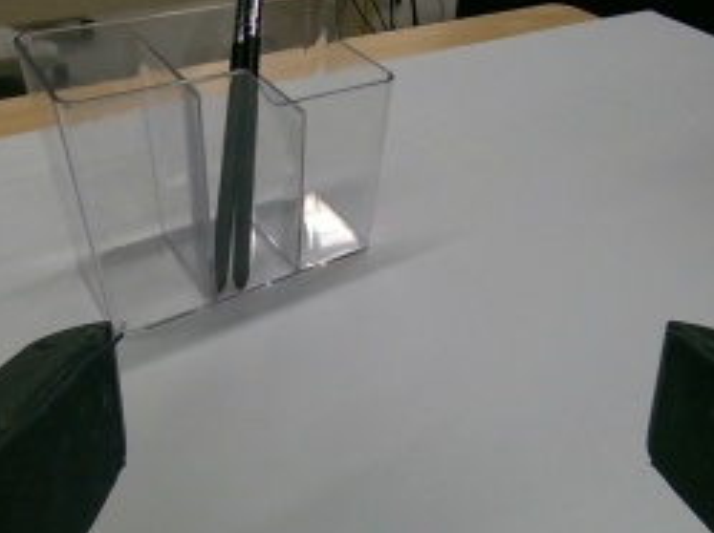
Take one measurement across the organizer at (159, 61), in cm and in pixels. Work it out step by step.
Real size: about 11.3 cm
Opposite edges: (189, 13), (269, 282)
Size in pixels = sqrt((269 - 189)^2 + (282 - 13)^2) = 281 px
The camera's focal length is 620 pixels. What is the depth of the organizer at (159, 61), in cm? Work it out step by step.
Distance = focal length * real size / size in pixels = 620 * 11.3 / 281 = 24.9 cm
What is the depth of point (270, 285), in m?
0.28
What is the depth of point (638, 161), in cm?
38.2
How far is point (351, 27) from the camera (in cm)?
169.1
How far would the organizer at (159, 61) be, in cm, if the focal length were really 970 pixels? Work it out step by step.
Distance = focal length * real size / size in pixels = 970 * 11.3 / 281 = 39.0 cm
